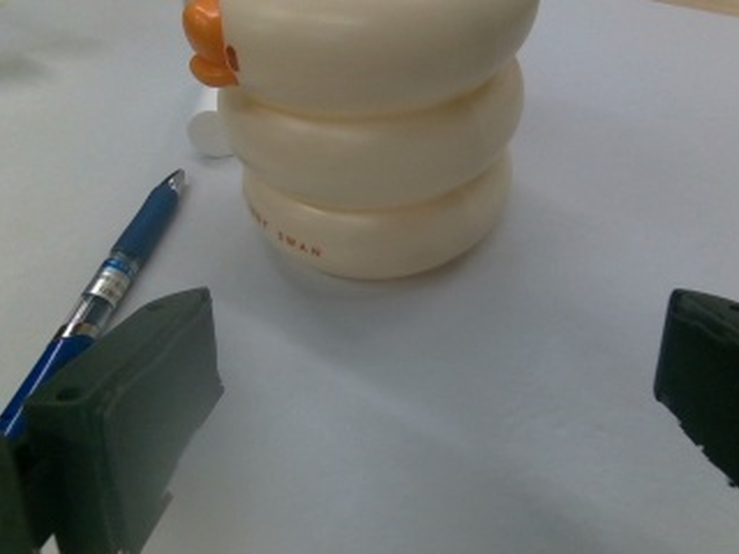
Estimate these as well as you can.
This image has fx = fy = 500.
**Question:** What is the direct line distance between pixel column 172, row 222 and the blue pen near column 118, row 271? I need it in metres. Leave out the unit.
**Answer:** 0.037

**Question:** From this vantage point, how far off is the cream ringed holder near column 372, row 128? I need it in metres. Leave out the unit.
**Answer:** 0.135

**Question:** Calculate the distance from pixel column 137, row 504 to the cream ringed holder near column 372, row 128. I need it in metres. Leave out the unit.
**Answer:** 0.102

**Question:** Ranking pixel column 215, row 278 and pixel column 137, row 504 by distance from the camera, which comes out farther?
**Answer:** pixel column 215, row 278

